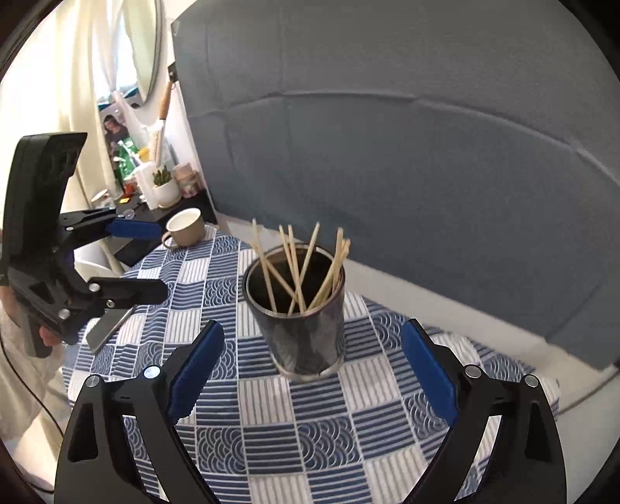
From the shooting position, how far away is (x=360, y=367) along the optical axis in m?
0.316

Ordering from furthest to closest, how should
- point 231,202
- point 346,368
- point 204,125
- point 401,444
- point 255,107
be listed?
point 231,202
point 204,125
point 255,107
point 346,368
point 401,444

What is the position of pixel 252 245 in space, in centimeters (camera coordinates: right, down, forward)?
(-13.2, -3.0, 54.7)

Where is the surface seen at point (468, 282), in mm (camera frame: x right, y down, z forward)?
(259, 38, 323)

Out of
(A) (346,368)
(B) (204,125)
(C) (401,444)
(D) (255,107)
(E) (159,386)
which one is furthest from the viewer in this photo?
(B) (204,125)

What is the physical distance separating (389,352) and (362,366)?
47 mm

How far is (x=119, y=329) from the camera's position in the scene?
1.250 feet

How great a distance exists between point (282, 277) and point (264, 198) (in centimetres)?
29.1

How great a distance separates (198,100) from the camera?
0.446 m

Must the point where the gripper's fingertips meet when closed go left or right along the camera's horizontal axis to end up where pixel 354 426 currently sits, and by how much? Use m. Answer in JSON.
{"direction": "right", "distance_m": 0.059}

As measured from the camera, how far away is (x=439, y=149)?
0.241m

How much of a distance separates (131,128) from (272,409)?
128.9cm

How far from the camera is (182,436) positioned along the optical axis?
23.8cm

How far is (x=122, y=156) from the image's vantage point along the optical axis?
2.597 feet

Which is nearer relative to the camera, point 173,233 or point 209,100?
point 209,100

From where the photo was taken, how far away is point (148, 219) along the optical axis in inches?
23.58

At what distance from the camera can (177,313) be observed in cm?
41.3

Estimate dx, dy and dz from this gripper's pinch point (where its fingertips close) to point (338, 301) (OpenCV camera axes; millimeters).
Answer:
(28, 5, 98)

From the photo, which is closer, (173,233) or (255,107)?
(255,107)

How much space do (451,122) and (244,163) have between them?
42.0 centimetres

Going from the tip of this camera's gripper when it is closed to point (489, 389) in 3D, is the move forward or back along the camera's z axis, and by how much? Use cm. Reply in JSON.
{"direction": "back", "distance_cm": 7.4}

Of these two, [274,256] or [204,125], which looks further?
[204,125]

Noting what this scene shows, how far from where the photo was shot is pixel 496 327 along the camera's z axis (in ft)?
1.051

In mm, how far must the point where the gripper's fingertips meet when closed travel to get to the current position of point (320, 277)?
153

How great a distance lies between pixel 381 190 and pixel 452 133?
5.51 inches

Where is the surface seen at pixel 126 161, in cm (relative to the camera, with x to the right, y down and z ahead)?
(-85.7, -45.5, 81.0)

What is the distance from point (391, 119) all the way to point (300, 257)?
0.212 metres
